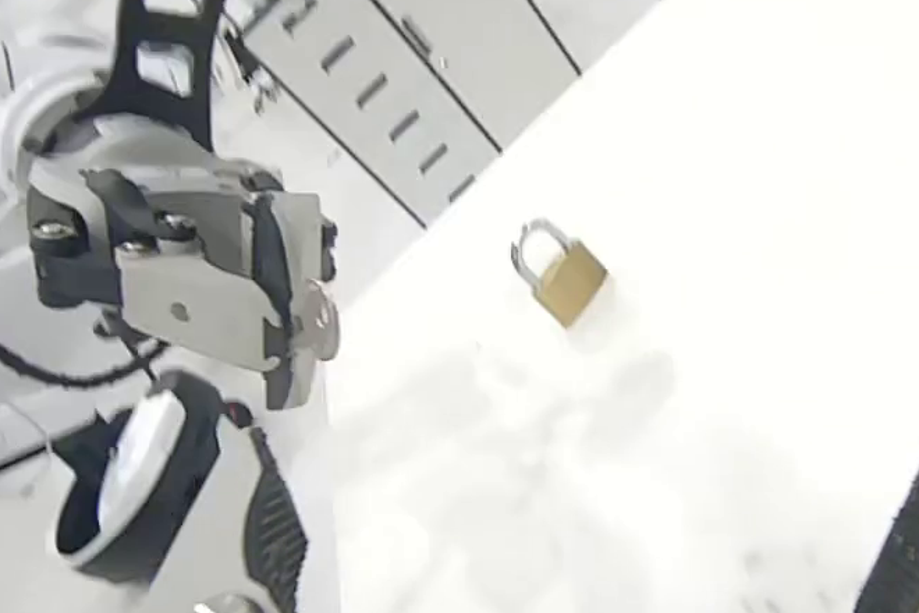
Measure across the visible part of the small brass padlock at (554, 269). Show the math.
Real size ≈ 4.1 cm
Endpoints: (533, 291), (581, 242)
Size in pixels = sqrt((581 - 533)^2 + (291 - 242)^2) = 69 px
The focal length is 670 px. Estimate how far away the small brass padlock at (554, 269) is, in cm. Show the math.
Depth = focal length * real size / size in pixels = 670 * 4.1 / 69 = 39.8 cm
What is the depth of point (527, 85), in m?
2.289
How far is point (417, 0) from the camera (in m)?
2.053
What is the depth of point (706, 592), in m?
0.247
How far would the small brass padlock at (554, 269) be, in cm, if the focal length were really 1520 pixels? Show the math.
Depth = focal length * real size / size in pixels = 1520 * 4.1 / 69 = 90.3 cm
